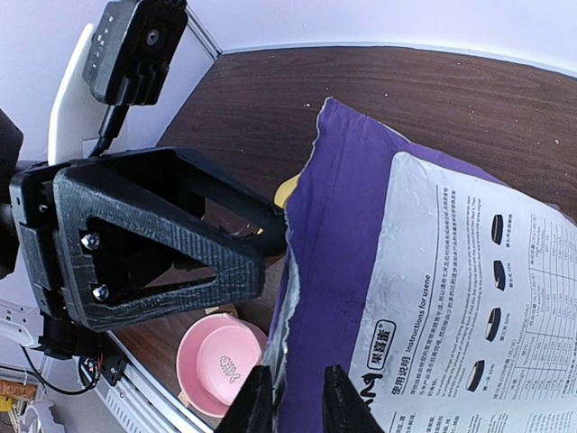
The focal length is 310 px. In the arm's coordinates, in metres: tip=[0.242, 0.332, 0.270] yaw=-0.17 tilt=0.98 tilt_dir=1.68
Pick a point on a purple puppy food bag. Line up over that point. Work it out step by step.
Purple puppy food bag: pixel (434, 336)
Going straight down, the gripper lands at: (387, 367)
Gap right in the image ≈ 0.046 m
Gap up in the image ≈ 0.013 m
Image right, in the arm's axes = (cos(yaw), sin(yaw)) = (cos(-0.17), sin(-0.17)) = (0.986, -0.169)
Image up, in the arm's axes = (-sin(yaw), cos(yaw)) = (0.169, 0.986)
Move = gap right × image right + gap up × image up = 0.046 × (0.986, -0.169) + 0.013 × (0.169, 0.986) = (0.048, 0.005) m
Target = tip + move = (0.242, 0.332) + (0.048, 0.005) = (0.290, 0.337) m
Distance to move = √(0.048² + 0.005²) = 0.048 m
Already lined up (within 0.02 m)? 0.048 ≥ 0.02, so no
